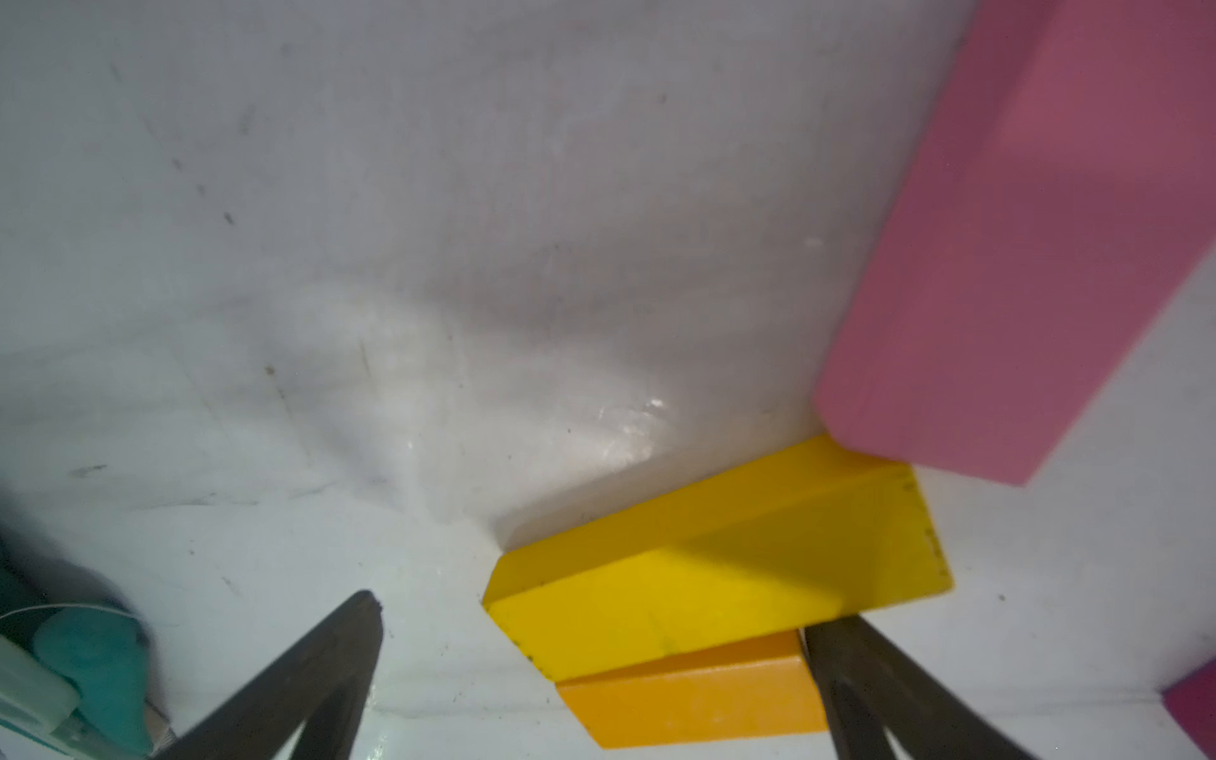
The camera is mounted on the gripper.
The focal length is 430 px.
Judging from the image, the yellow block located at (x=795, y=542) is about 0.087 m long.
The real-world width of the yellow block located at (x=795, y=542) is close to 0.032 m.
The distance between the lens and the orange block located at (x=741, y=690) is 0.095 m.
